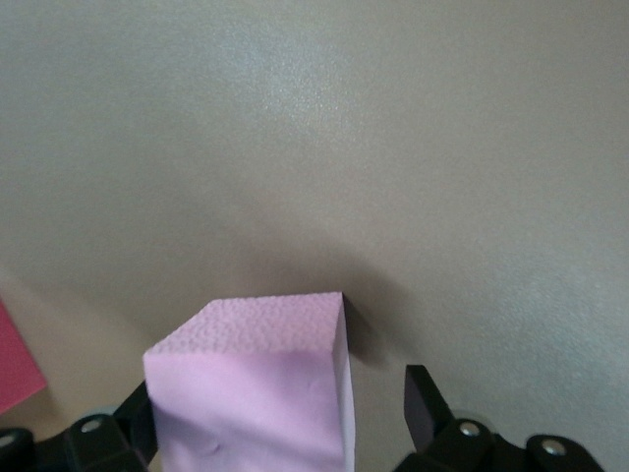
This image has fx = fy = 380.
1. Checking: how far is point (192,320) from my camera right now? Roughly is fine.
150 mm
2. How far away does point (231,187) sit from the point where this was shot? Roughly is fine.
167 mm
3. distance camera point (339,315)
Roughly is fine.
146 mm
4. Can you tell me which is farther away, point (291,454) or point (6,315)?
point (6,315)
